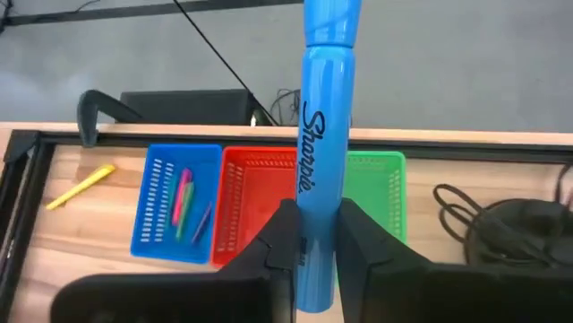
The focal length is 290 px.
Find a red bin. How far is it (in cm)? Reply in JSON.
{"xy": [260, 202], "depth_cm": 41.6}
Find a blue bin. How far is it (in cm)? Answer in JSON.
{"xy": [180, 202], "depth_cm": 43.5}
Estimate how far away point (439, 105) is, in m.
1.229
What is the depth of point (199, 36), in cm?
158.8
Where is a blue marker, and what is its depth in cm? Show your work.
Pixel: (324, 153)
Edge pixels: (297, 154), (346, 157)
Apparent size = √((346 − 297)² + (157 − 154)²) = 49 px
Actual size ≈ 1.6 cm
Distance = focal length × actual size / apparent size = 290 × 1.6 / 49 = 9.5 cm
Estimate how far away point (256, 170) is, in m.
0.428
